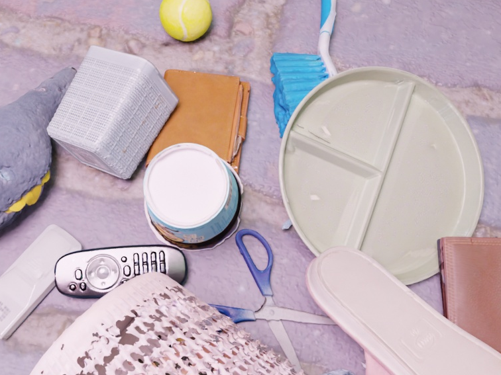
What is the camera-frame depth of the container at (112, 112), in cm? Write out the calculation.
Edges: (144, 58), (86, 165)
Physical size across the line of sight ≈ 13.3 cm
Size in the image = √((144 − 86)² + (165 − 58)²) = 122 px
Focal length ≈ 610 px
Distance = focal length × physical size / size in the image = 610 × 13.3 / 122 = 66.5 cm
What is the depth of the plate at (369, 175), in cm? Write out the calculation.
Edges: (404, 71), (404, 284)
Physical size across the line of sight ≈ 22.3 cm
Size in the image = 284 − 71 = 213 px
Distance = focal length × physical size / size in the image = 610 × 22.3 / 213 = 63.9 cm
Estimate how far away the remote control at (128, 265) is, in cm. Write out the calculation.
Edges: (54, 278), (186, 261)
Physical size across the line of sight ≈ 13.8 cm
Size in the image = √((186 − 54)² + (278 − 261)²) = 133 px
Distance = focal length × physical size / size in the image = 610 × 13.8 / 133 = 63.3 cm
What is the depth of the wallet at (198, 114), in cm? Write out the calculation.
Edges: (246, 81), (235, 171)
Physical size across the line of sight ≈ 10.5 cm
Size in the image = √((246 − 235)² + (171 − 81)²) = 91 px
Distance = focal length × physical size / size in the image = 610 × 10.5 / 91 = 70.4 cm
